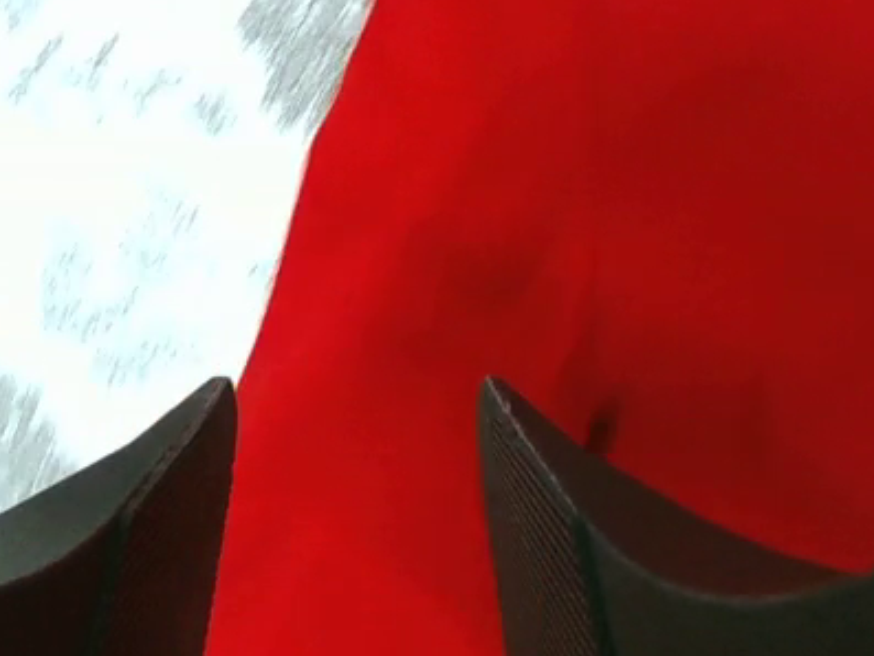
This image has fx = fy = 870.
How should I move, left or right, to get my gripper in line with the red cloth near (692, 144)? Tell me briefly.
Right, no doubt.

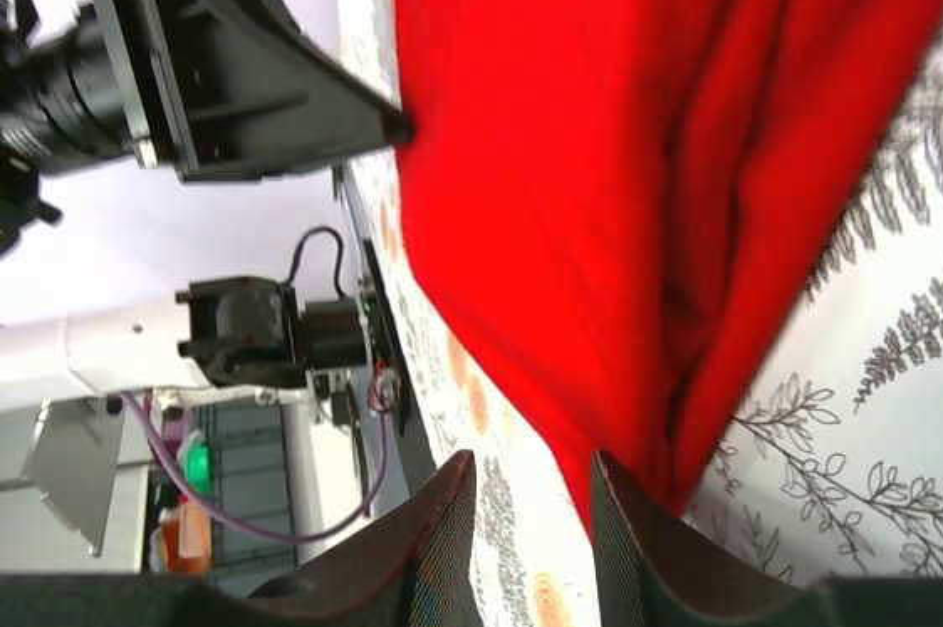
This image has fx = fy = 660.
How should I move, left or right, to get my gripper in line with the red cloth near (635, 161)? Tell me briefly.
Right, no doubt.

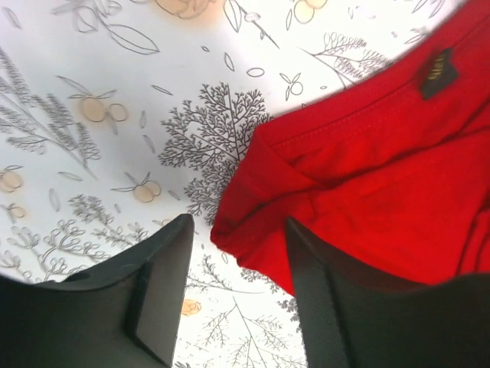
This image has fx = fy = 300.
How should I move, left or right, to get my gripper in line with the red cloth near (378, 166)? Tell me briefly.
Right, no doubt.

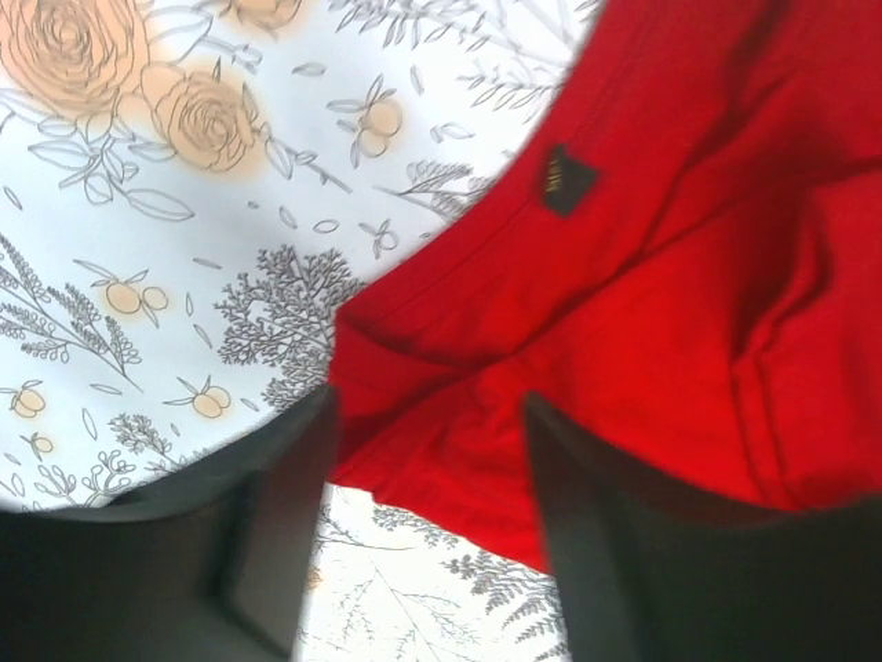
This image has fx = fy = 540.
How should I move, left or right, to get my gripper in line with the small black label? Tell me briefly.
Right, no doubt.

